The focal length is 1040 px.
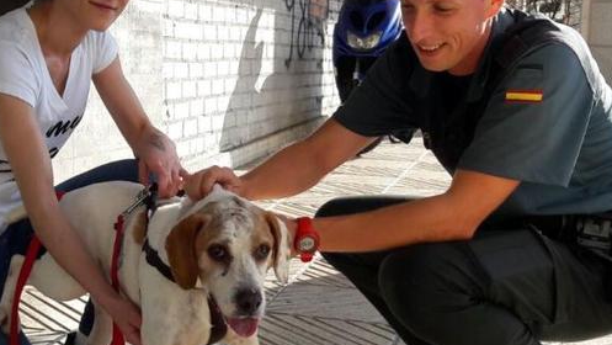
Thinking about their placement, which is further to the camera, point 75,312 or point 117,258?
point 75,312

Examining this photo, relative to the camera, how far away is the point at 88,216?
3.27 meters

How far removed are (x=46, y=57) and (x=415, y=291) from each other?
1403mm

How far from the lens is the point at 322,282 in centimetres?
540

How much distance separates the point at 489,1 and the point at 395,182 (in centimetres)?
603

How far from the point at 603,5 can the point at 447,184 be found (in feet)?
33.7

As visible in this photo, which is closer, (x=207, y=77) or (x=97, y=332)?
(x=97, y=332)

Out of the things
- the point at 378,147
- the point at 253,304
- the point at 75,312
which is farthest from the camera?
the point at 378,147

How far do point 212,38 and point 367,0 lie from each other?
245 cm

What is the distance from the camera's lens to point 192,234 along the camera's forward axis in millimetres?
2654

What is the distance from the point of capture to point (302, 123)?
12.8m

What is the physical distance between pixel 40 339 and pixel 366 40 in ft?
22.9

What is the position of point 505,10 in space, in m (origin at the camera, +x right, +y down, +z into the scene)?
(0.62, -0.51, 3.32)

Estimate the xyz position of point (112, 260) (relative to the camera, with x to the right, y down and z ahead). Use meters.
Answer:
(-0.59, 0.27, 3.12)

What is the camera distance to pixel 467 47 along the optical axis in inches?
121

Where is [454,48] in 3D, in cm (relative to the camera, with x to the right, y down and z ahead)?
(43, -36, 303)

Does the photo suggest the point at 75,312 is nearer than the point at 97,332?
No

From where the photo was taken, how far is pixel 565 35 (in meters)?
3.03

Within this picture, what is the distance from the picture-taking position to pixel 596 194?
10.4ft

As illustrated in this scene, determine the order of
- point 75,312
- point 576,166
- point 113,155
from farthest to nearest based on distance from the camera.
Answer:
point 113,155, point 75,312, point 576,166

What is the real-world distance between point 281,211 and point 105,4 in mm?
4061

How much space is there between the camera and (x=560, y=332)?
3.21 m

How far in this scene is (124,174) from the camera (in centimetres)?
365
